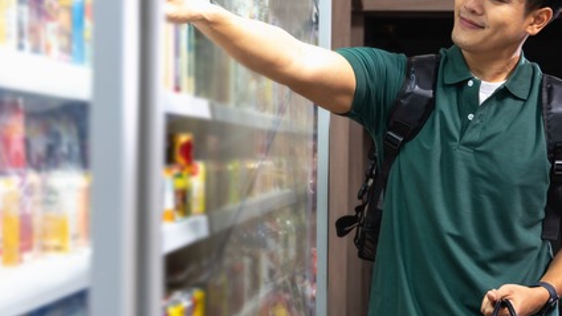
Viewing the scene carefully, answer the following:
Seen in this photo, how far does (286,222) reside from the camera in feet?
8.41

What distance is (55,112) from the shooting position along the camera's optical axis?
1.51 metres

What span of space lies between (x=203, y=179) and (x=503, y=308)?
913 mm

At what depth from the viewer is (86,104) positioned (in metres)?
1.45

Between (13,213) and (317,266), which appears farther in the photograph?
(317,266)

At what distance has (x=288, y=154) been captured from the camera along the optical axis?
8.23 ft

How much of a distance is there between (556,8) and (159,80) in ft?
5.05

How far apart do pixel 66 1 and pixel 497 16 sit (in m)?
1.05

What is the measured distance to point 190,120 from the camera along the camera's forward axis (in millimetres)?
1495

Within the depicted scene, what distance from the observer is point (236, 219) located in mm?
1788

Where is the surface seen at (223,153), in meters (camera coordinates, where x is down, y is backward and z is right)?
(-0.01, -1.67, -0.09)

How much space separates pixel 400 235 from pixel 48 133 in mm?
1037

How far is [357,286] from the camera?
6656mm

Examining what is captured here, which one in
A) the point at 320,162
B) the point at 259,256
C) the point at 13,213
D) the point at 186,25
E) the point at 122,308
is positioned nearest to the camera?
the point at 122,308

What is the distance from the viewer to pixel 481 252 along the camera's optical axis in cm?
227

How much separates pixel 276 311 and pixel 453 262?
415 mm

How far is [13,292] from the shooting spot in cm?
122

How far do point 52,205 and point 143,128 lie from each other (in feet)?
1.46

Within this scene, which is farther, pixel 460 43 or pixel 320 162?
pixel 320 162

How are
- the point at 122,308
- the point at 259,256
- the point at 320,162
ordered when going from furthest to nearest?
1. the point at 320,162
2. the point at 259,256
3. the point at 122,308

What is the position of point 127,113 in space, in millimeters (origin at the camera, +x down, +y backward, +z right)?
(-41, -998, -142)

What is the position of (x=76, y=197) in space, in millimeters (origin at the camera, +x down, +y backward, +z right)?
(51, -1398, -267)

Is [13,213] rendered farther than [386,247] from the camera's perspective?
No
